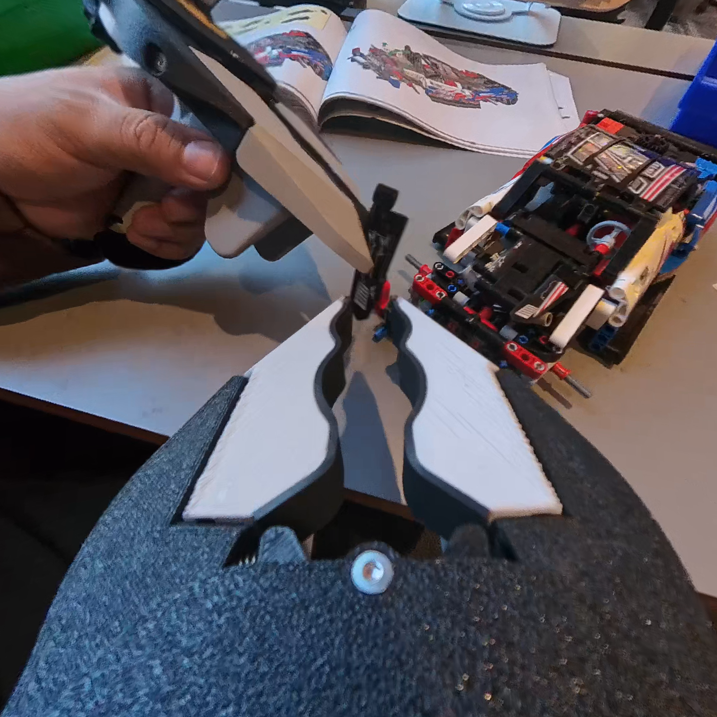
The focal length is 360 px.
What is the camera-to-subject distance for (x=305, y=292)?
0.776 feet

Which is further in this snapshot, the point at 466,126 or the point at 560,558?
the point at 466,126

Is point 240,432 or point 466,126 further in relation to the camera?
point 466,126

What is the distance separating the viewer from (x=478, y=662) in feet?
0.15

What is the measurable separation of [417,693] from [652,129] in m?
0.38

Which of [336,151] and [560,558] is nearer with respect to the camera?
[560,558]

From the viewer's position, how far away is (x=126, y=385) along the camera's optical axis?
0.20 metres

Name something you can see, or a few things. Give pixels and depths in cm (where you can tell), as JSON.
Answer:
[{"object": "paper stand", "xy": [482, 3]}, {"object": "grey table", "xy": [646, 445], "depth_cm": 18.9}, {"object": "open instruction booklet", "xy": [411, 93], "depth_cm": 33.1}]

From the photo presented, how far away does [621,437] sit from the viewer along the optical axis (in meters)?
0.19

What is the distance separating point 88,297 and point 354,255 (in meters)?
0.19

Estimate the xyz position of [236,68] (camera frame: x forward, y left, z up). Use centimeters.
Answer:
(15.6, 5.4, 12.9)

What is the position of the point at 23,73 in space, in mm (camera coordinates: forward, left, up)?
(343, 314, 270)

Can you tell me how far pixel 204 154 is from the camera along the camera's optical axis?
0.464 feet

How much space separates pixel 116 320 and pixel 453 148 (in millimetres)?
309

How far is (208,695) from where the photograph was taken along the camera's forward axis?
0.04m

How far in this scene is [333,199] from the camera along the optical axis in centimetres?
13.5

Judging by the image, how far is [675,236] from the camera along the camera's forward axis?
20.9cm

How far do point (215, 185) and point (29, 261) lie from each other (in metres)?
0.13
